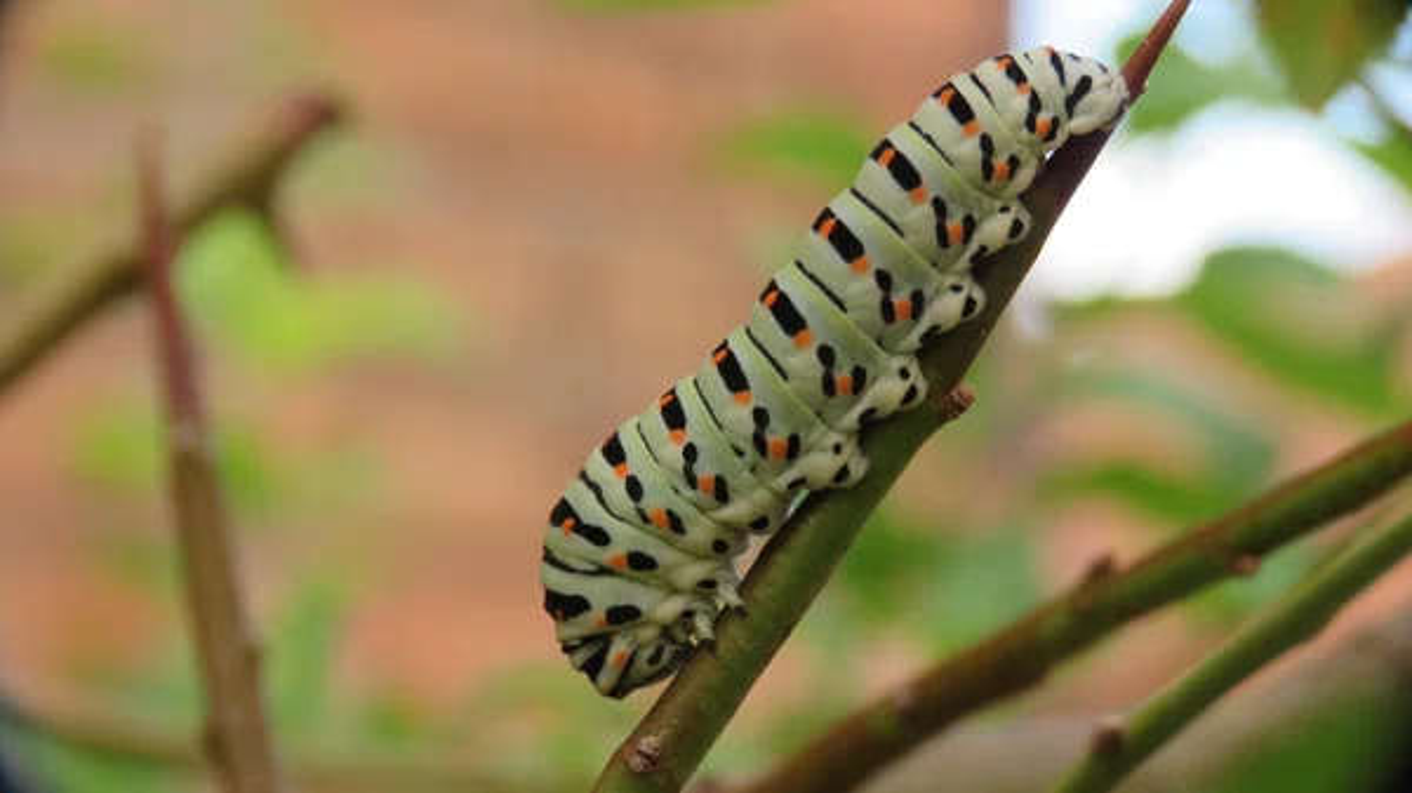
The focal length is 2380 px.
**Question:** From the image, estimate how long the caterpillar body segment at pixel (x=806, y=368) really is.
**Answer:** 38 mm

**Question:** How broad is the caterpillar body segment at pixel (x=806, y=368)?
**Answer:** 8 mm

**Question:** Please report the distance between the lens and the caterpillar body segment at pixel (x=806, y=368).
**Answer:** 116 mm

